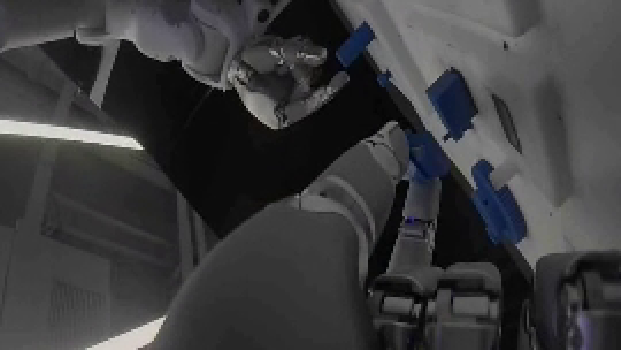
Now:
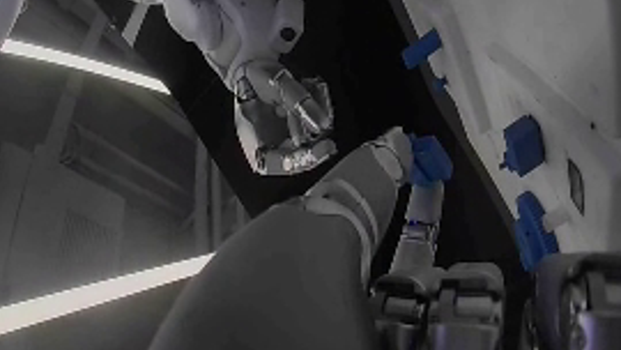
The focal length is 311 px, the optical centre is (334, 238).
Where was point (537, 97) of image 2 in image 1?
[449, 43]
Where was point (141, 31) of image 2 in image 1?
[109, 86]
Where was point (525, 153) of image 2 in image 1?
[454, 108]
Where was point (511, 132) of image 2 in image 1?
[434, 90]
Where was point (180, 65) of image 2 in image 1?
[148, 119]
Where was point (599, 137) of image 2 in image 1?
[510, 53]
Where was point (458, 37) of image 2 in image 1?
[388, 23]
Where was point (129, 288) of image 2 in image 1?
[123, 349]
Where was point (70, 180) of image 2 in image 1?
[53, 250]
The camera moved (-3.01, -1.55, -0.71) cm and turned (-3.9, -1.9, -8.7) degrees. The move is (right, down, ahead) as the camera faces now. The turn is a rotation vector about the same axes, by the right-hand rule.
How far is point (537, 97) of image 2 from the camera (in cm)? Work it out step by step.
Same point in image 1: (449, 43)
Lens distortion: too large to triangulate
Depth by eye ≈ 12.5 cm
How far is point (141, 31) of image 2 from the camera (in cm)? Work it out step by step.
Same point in image 1: (109, 86)
Lens distortion: too large to triangulate
Depth by eye ≈ 126.4 cm
